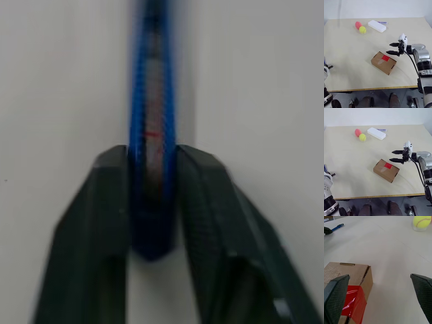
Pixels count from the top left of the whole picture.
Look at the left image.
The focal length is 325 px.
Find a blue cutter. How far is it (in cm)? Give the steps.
Position in the image: (152, 94)
Opposite edges: (130, 105), (174, 105)
Apparent span = 174 - 130 = 44 px
True span ≈ 1.3 cm
Depth = focal length * true span / apparent span = 325 * 1.3 / 44 = 9.6 cm
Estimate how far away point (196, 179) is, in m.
0.07
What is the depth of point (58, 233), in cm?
6.6
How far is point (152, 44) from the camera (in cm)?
10.3
